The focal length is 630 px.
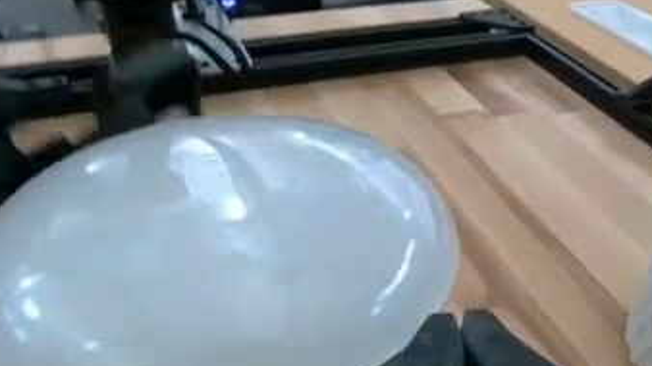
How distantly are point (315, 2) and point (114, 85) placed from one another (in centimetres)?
257.6

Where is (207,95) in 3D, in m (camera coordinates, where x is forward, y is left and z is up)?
(0.575, 0.102, 0.076)

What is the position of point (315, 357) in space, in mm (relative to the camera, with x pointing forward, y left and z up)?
(113, 2, -32)

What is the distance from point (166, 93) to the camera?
0.23 meters

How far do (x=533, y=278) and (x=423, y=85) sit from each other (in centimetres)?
27.6

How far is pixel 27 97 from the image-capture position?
0.54 meters

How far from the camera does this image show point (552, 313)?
1.077 feet

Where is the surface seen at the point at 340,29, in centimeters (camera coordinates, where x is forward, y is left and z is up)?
(65.1, -1.7, 15.4)

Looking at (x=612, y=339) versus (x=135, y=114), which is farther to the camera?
(x=612, y=339)

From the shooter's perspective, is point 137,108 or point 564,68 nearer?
point 137,108

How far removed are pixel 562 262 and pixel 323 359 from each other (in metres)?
0.29

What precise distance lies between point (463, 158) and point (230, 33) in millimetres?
301

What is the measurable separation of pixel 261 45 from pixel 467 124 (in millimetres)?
224

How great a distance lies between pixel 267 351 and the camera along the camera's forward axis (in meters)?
0.11

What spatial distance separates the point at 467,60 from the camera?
2.061 ft

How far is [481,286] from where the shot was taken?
1.147 feet

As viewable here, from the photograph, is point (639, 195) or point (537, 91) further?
point (537, 91)

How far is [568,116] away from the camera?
52.6 centimetres

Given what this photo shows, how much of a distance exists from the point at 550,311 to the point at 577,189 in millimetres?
134

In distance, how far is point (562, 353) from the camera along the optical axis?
0.992 ft

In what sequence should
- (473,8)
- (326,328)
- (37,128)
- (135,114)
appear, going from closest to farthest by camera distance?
1. (326,328)
2. (135,114)
3. (37,128)
4. (473,8)

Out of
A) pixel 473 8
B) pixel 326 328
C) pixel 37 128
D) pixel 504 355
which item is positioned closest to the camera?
pixel 504 355

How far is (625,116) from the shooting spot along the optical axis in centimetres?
50.3
